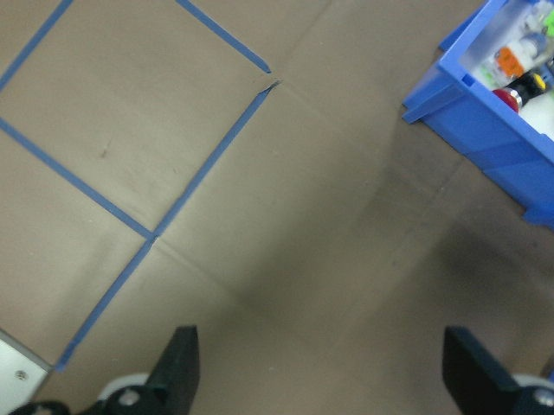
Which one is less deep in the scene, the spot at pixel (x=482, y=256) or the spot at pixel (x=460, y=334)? The spot at pixel (x=460, y=334)
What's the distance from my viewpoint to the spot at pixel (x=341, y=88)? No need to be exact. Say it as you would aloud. Four hundred forty-seven millimetres
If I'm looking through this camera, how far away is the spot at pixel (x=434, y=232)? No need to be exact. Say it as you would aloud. Four hundred fifty-one millimetres
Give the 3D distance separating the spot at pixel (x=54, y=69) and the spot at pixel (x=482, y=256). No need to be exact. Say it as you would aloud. Five hundred twenty-two millimetres
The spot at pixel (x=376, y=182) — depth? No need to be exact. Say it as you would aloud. Four hundred forty-nine millimetres
